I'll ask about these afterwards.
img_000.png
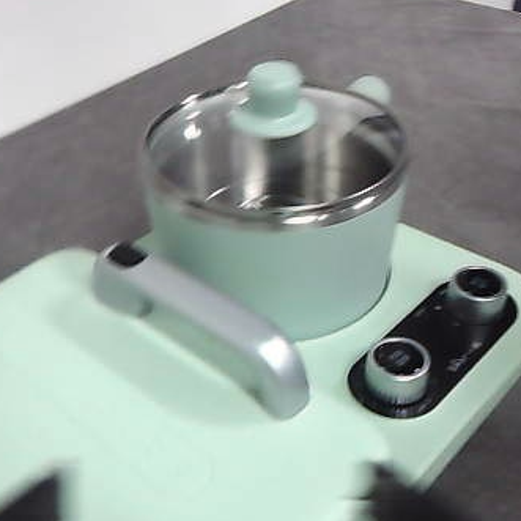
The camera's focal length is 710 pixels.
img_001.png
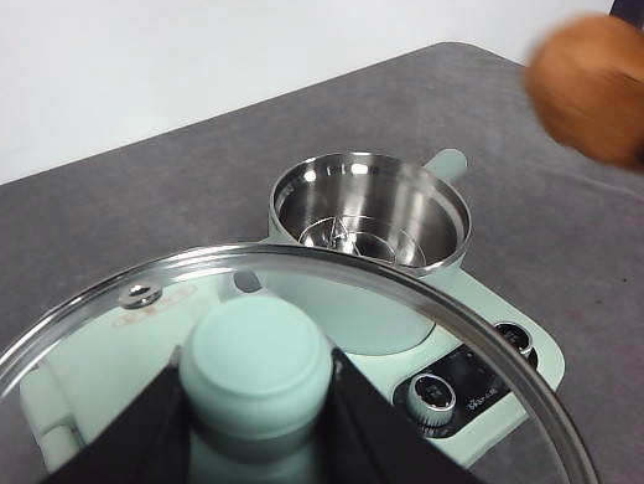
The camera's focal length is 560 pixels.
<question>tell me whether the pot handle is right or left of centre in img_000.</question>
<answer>left</answer>
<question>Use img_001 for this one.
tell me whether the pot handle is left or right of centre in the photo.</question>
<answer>right</answer>
